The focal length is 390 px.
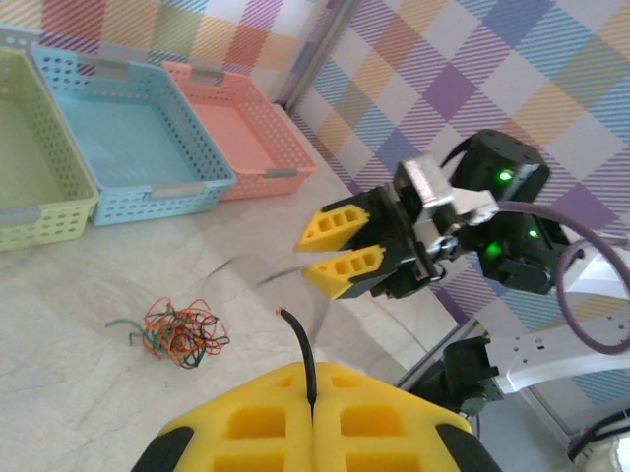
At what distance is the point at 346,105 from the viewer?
0.987 metres

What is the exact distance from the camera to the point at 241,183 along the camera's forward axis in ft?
2.131

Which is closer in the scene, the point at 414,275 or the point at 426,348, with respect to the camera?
the point at 414,275

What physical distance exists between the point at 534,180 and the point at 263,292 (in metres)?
0.402

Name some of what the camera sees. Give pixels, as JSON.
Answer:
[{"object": "black cable", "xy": [302, 346]}]

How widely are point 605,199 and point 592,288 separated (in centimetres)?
39.2

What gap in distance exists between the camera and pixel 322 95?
102.9 cm

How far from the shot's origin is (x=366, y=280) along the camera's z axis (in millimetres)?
294

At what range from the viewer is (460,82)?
797 millimetres

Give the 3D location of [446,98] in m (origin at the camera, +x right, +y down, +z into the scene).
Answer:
(0.293, -0.296, 0.821)

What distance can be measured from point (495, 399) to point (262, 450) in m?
0.564

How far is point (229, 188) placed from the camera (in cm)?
62.3

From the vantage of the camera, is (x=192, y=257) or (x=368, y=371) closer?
(x=192, y=257)

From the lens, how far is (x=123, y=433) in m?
0.388

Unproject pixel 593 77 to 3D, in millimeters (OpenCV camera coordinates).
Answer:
(485, -274, 654)

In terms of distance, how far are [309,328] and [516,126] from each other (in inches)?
21.91

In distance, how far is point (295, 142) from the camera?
787 mm

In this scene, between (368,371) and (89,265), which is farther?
(368,371)
